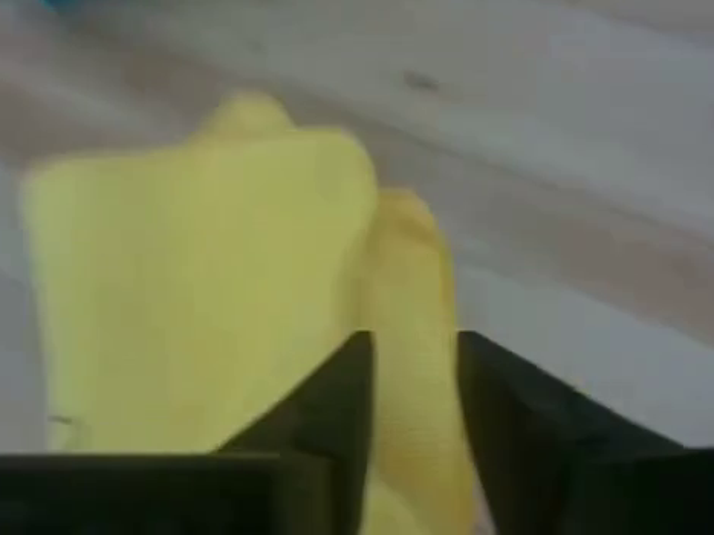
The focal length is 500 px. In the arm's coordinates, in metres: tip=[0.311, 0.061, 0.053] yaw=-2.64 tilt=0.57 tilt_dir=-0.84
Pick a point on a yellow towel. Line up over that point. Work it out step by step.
Yellow towel: at (228, 249)
Where the gripper would land: (421, 349)
Offset right in the image ≈ -0.063 m
Offset up in the image ≈ 0.033 m
Image right, in the arm's axes = (cos(yaw), sin(yaw)) = (cos(-2.64), sin(-2.64)) = (-0.877, -0.481)
Image up, in the arm's axes = (-sin(yaw), cos(yaw)) = (0.481, -0.877)
Move = offset right × image right + offset up × image up = -0.063 × (-0.877, -0.481) + 0.033 × (0.481, -0.877) = (0.071, 0.001) m
Goal = tip + move = (0.311, 0.061) + (0.071, 0.001) = (0.382, 0.062) m
Distance to move = √(0.071² + 0.001²) = 0.071 m
Already lined up (within 0.02 m)? 0.071 ≥ 0.02, so no
